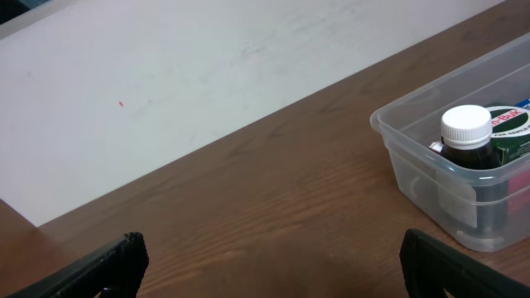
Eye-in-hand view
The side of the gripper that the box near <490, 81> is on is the right.
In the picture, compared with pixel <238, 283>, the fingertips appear higher.
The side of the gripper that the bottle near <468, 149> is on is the right.
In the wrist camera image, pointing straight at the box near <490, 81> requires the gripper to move up.
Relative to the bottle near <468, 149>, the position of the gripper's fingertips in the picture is lower.
